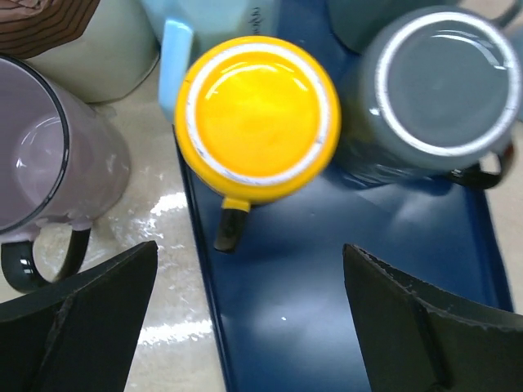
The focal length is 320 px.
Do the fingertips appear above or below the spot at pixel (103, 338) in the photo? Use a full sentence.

In the photo, the fingertips are above the spot at pixel (103, 338).

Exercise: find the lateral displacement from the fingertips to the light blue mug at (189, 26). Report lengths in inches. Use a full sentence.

Compared with the fingertips, the light blue mug at (189, 26) sits off to the side by 1.1 inches left.

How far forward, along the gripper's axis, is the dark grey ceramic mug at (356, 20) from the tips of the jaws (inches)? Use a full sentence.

Along the gripper's pointing direction, the dark grey ceramic mug at (356, 20) lies ahead of the fingertips by 5.9 inches.

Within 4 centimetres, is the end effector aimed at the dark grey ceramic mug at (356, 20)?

no

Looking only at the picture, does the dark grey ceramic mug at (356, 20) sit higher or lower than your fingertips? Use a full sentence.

The dark grey ceramic mug at (356, 20) is higher in the picture.

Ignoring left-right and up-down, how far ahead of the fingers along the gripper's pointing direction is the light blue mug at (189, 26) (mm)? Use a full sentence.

The light blue mug at (189, 26) lies ahead of the gripper tips, along the gripper axis, by 83 millimetres.

